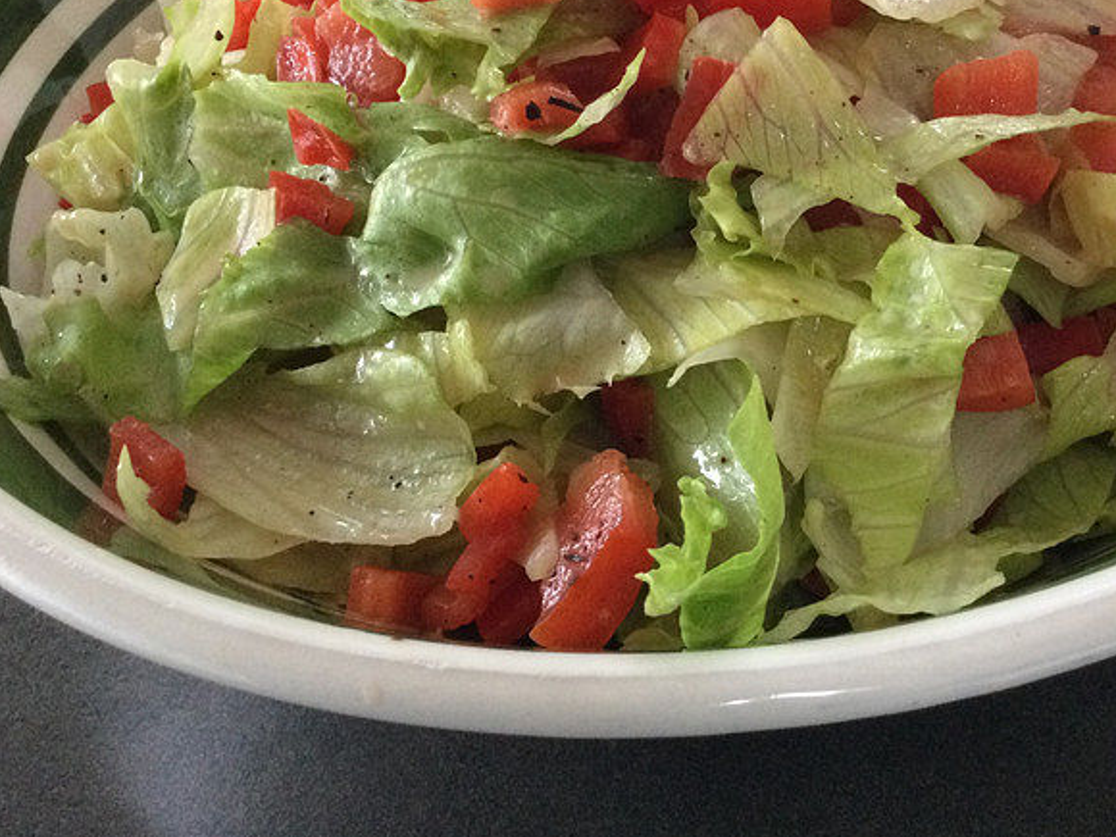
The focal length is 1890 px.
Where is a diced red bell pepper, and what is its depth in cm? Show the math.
Location: (597, 555)
Edges: (570, 651), (622, 453)
Apparent size = √((622 − 570)² + (651 − 453)²) = 205 px
Actual size ≈ 3.0 cm
Distance from the camera = focal length × actual size ÷ apparent size = 1890 × 3.0 ÷ 205 = 27.7 cm
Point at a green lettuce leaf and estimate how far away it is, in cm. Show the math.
Location: (895, 405)
Edges: (837, 582), (949, 247)
Apparent size = √((949 − 837)² + (582 − 247)²) = 353 px
Actual size ≈ 5.2 cm
Distance from the camera = focal length × actual size ÷ apparent size = 1890 × 5.2 ÷ 353 = 27.8 cm
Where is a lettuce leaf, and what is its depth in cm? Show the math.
Location: (505, 218)
Edges: (362, 241), (685, 195)
Apparent size = √((685 − 362)² + (241 − 195)²) = 326 px
Actual size ≈ 5.1 cm
Distance from the camera = focal length × actual size ÷ apparent size = 1890 × 5.1 ÷ 326 = 29.6 cm
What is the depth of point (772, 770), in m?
0.306
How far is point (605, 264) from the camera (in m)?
0.304
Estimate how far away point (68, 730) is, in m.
0.328
